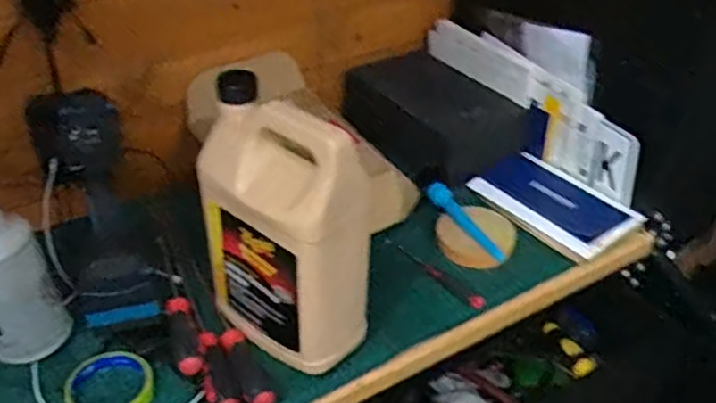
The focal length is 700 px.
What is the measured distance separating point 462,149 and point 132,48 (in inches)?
19.88

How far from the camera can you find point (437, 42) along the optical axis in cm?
113.1

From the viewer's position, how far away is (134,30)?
957 millimetres

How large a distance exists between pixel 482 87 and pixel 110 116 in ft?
1.924

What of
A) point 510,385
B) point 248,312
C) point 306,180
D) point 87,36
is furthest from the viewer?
point 510,385

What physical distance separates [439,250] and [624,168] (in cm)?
27.9

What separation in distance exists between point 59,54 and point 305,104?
35.5cm

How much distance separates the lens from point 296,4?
1008 mm

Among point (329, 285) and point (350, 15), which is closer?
point (329, 285)

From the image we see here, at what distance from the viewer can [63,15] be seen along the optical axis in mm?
813

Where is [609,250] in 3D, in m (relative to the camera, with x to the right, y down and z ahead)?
(0.329, 0.065, 0.913)

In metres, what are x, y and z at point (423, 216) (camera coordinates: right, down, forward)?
(0.089, 0.020, 0.943)

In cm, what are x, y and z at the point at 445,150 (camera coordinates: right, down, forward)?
(13.4, -7.9, 107.2)

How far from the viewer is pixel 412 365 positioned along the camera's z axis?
0.782 metres

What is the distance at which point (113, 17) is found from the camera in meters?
0.927

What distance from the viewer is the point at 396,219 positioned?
3.002 feet

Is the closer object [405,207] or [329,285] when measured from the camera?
[329,285]

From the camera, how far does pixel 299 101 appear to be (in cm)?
107.6

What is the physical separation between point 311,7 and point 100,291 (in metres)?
0.505

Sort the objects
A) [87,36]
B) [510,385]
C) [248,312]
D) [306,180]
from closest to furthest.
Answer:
[306,180] < [248,312] < [87,36] < [510,385]

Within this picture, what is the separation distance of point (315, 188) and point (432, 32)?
59.7 cm

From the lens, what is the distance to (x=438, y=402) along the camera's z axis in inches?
38.42
